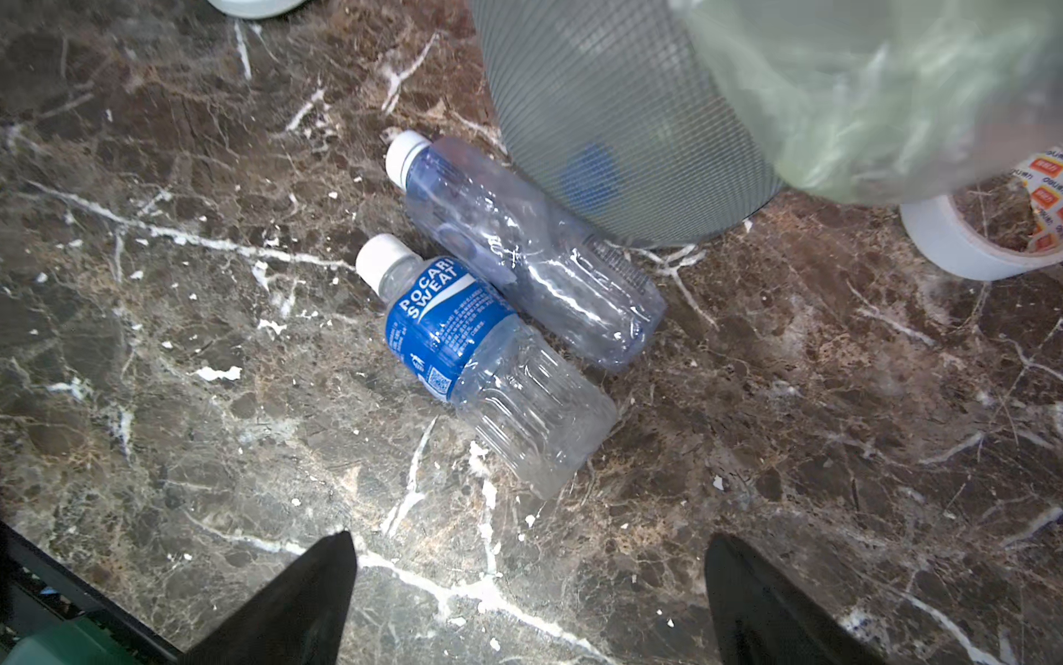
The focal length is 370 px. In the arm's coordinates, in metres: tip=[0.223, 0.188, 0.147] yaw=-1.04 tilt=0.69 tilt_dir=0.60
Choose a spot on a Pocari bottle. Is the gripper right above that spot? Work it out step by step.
Pocari bottle: pixel (481, 361)
Where the gripper would land: (533, 495)
Gap right in the image ≈ -0.024 m
Gap up in the image ≈ 0.060 m
Image right, in the arm's axes = (cos(yaw), sin(yaw)) = (cos(-1.04), sin(-1.04)) = (0.506, -0.862)
Image up, in the arm's axes = (-sin(yaw), cos(yaw)) = (0.862, 0.506)
Move = gap right * image right + gap up * image up = -0.024 * (0.506, -0.862) + 0.060 * (0.862, 0.506) = (0.040, 0.051) m
Target = tip + move = (0.223, 0.188) + (0.040, 0.051) = (0.263, 0.239) m
Length of the move = sqrt(0.040^2 + 0.051^2) = 0.065 m
Lined up (within 0.02 m)? 0.065 >= 0.02, so no
